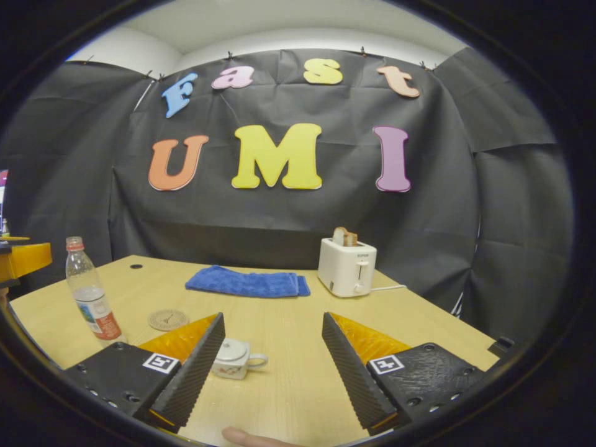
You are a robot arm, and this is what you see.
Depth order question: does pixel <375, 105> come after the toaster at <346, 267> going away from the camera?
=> Yes.
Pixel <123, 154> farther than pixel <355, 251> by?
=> That's about 16.1 cm.
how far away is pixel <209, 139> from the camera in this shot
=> It's roughly 79.0 cm from the lens.
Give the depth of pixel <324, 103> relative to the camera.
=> Somewhere near 75.4 cm.
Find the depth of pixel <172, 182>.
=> Depth: 77.6 cm.
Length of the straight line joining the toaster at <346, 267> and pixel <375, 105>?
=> About 79.0 cm, straight-line.
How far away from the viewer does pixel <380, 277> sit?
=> Somewhere near 73.8 cm.
